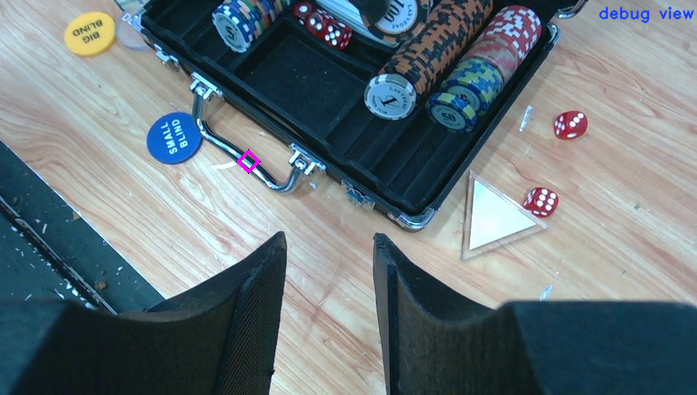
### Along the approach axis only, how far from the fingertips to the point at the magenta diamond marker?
about 4.8 inches

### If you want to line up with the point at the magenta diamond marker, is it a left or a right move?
left

